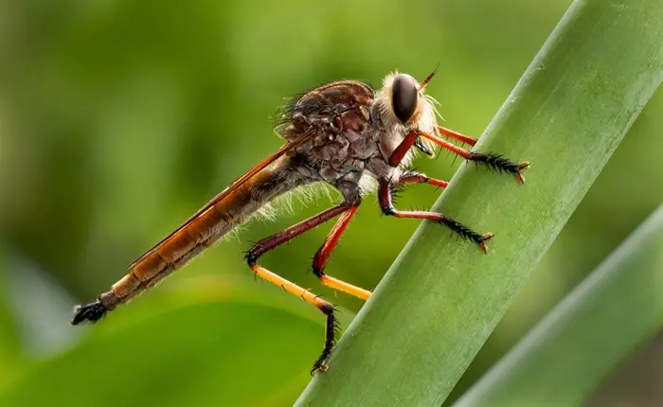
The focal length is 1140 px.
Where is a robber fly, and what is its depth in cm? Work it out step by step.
Position in the image: (317, 155)
Endpoints: (71, 322), (435, 121)
Size in pixels = √((435 - 71)² + (322 - 121)²) = 416 px
True size ≈ 2.5 cm
Depth = focal length · true size / size in pixels = 1140 · 2.5 / 416 = 6.9 cm
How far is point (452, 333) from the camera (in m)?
0.039
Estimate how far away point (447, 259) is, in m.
0.040
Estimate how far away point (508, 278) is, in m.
0.039
